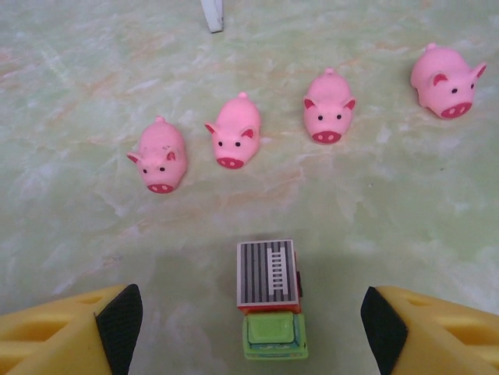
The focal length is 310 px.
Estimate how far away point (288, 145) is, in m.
0.209
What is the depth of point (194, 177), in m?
0.209
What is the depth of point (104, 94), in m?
0.269
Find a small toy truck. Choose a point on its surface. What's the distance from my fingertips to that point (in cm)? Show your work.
Where the fingertips would meet: pixel (253, 283), depth ≈ 9.5 cm
Small toy truck: pixel (269, 287), depth ≈ 13.0 cm
Forward = object depth − fingertip depth = 13.0 − 9.5 = 3.5 cm
Right of the fingertips ≈ 0.7 cm
Down from the fingertips ≈ 1.2 cm
Distance = √(forward² + right² + down²) = √(3.5² + 0.7² + 1.2²) = 3.8 cm
